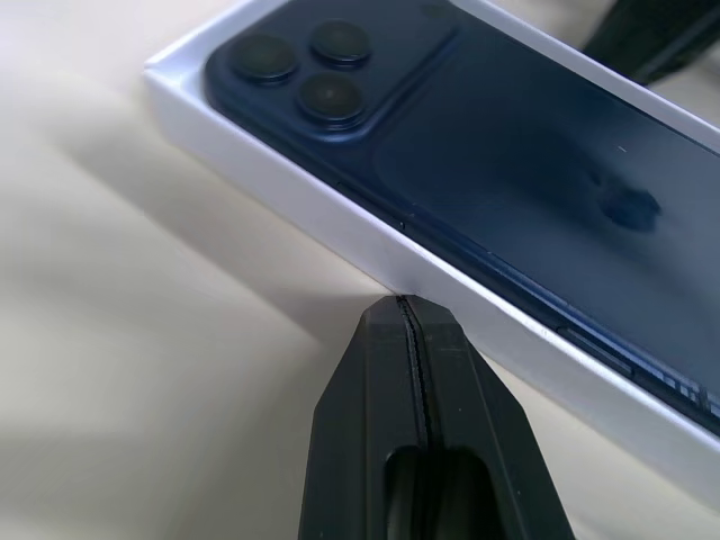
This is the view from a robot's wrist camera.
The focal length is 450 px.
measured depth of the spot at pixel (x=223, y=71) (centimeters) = 10.0
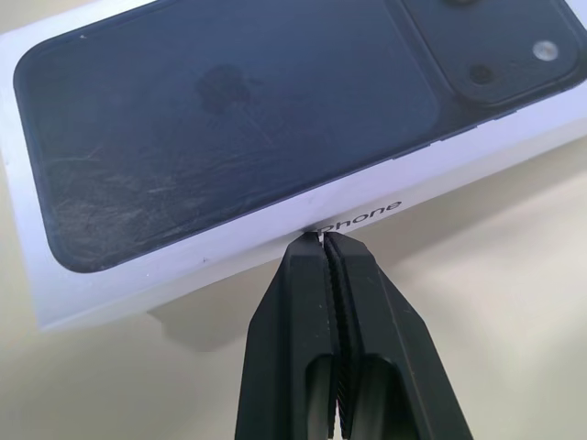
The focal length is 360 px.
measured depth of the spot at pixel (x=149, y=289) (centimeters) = 8.9
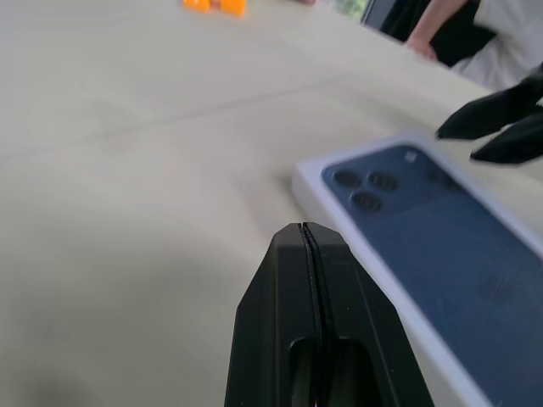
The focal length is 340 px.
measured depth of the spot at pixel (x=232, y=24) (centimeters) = 39.9
